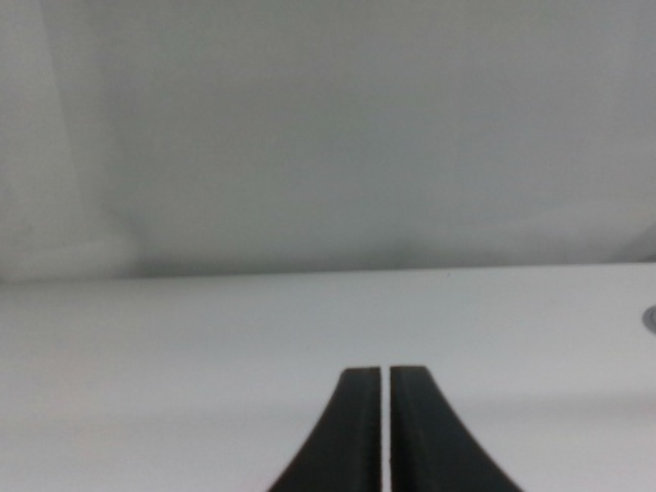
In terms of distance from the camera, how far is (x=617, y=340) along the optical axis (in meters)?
0.495

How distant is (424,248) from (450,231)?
2.8cm

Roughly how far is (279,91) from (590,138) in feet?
0.891

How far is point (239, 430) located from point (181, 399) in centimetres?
5.8

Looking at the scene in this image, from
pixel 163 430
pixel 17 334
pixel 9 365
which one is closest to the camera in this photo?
pixel 163 430

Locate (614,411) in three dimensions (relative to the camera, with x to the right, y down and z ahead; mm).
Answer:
(181, 104, 426)

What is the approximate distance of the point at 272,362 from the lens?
50.5cm

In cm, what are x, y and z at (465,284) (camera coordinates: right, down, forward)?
(12.0, 3.4, 59.1)

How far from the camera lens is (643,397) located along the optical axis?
0.436 m

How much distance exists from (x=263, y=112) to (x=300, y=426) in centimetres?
27.1

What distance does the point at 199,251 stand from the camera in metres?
0.640

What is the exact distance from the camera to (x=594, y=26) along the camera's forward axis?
546 mm

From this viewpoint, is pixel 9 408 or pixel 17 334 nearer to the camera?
pixel 9 408

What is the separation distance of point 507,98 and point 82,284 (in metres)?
0.420

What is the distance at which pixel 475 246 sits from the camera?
629 mm

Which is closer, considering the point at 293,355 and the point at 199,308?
the point at 293,355

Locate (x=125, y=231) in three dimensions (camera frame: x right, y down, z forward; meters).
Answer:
(-0.185, -0.013, 0.633)

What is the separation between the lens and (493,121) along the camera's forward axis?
1.895 feet

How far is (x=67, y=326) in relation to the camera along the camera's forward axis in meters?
0.579

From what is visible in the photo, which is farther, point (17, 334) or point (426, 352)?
point (17, 334)

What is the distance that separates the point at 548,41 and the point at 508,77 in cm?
4.1

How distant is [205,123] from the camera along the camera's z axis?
586 mm

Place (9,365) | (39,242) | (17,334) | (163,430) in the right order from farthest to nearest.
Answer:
(39,242)
(17,334)
(9,365)
(163,430)
